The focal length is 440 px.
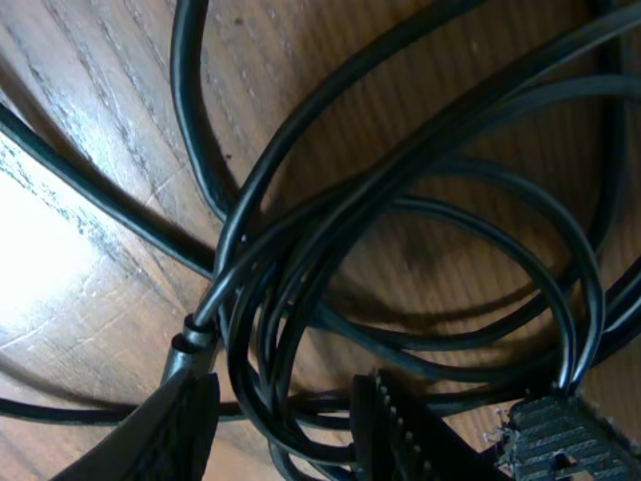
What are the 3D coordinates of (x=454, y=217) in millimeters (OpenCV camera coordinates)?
(34, -6, 115)

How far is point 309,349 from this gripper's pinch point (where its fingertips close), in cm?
4.1

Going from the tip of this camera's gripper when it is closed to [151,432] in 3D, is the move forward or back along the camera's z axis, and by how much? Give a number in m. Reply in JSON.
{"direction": "back", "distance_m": 0.034}

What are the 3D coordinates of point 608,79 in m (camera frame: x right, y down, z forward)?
(0.065, -0.037, 0.104)

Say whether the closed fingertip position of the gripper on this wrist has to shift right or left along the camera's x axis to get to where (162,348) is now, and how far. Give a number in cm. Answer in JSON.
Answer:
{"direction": "left", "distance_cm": 3.8}

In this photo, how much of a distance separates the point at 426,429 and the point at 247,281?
0.06m

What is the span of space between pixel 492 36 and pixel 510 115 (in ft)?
0.07

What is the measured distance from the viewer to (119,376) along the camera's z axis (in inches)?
5.01

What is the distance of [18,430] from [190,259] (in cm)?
8.6

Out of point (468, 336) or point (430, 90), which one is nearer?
point (430, 90)

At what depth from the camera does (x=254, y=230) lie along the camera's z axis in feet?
0.36

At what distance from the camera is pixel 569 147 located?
0.12m

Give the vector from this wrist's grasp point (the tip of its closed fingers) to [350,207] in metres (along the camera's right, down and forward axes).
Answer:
(0.015, -0.041, 0.004)

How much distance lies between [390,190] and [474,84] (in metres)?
0.04

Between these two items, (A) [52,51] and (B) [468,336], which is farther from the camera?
(B) [468,336]

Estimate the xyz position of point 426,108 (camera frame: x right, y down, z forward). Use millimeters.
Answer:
(25, -32, 107)

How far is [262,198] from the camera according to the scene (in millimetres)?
105

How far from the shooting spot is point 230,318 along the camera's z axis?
11.2 centimetres

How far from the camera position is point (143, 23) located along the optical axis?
0.285 ft

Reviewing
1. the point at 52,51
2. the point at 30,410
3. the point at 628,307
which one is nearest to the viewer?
the point at 52,51

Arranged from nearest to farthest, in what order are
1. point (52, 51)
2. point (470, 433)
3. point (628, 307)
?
point (52, 51) < point (628, 307) < point (470, 433)

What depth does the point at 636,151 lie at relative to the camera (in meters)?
0.12

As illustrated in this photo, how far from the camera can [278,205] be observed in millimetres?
111

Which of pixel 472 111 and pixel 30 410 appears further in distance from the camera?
pixel 30 410

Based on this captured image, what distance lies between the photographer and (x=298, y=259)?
10.4 centimetres

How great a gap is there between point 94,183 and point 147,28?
3.8 centimetres

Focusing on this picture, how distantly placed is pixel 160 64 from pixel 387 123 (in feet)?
0.18
